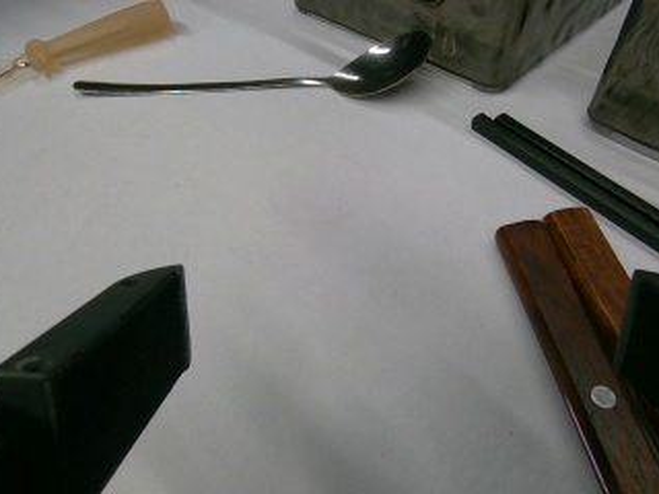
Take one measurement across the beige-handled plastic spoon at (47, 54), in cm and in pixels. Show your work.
Actual size: about 1.7 cm
Opposite edges: (43, 42), (53, 73)
Size in the image = sqrt((53 - 43)^2 + (73 - 42)^2) = 33 px
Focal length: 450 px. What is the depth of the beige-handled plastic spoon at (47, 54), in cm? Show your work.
Distance = focal length * actual size / size in the image = 450 * 1.7 / 33 = 23.2 cm
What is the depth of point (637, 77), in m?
0.163
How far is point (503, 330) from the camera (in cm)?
13.4
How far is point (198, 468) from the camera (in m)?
0.116
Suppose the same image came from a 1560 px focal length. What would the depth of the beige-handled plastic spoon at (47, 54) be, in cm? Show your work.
Distance = focal length * actual size / size in the image = 1560 * 1.7 / 33 = 80.4 cm
